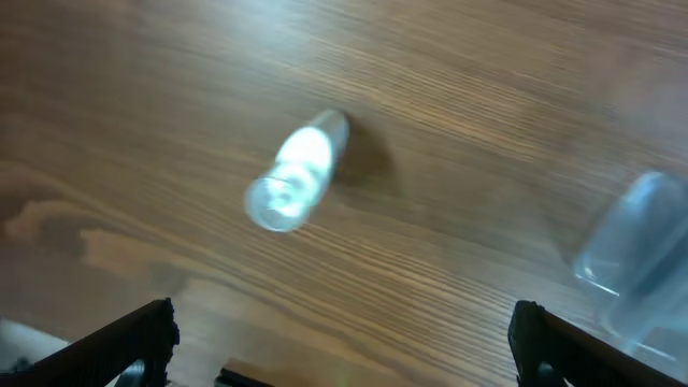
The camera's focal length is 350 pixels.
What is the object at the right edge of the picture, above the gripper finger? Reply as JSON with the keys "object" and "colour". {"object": "clear plastic item, possibly a container", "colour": "transparent"}
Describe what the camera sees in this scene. A wooden surface with visible grain fills most of the view, with a small clear cylindrical object, like a vial, lying on it and a larger clear plastic item at the right edge. Two dark gripper fingers reach in from the lower corners. The picture is somewhat blurry.
What is the depth value of the small bottle at column 296, row 173? Use inches. 7.7 inches
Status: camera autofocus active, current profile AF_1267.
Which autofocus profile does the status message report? The current autofocus profile is AF_1267.
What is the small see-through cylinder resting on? A brown wooden surface.
What's the camera depth reading for the point at column 635, row 91? Use inches. 10.0 inches
